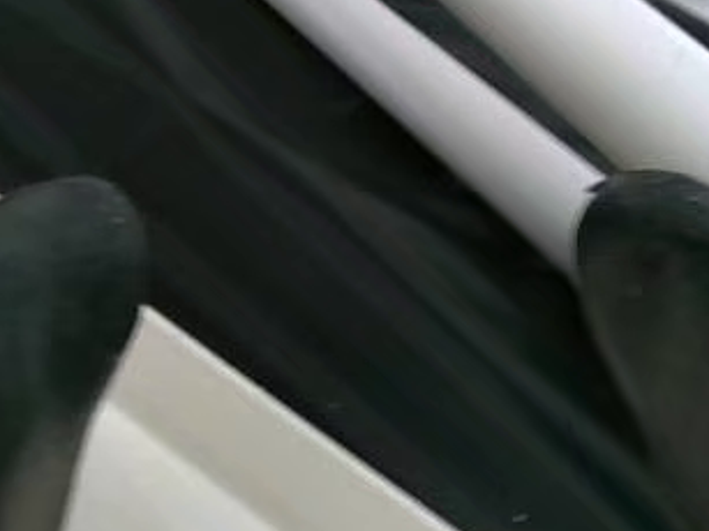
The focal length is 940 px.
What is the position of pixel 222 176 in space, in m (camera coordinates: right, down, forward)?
(-0.042, -0.029, 0.297)

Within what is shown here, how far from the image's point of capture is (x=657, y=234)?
87 millimetres

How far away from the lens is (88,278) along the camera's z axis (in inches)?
3.24

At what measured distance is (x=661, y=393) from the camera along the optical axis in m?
0.09

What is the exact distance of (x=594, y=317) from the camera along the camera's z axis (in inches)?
4.00

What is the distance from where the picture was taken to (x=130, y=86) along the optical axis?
1.012ft

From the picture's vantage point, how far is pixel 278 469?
208mm

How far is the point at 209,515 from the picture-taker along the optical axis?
205 mm

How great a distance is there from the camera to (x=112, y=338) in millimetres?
84

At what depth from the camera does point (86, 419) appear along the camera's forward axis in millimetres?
78
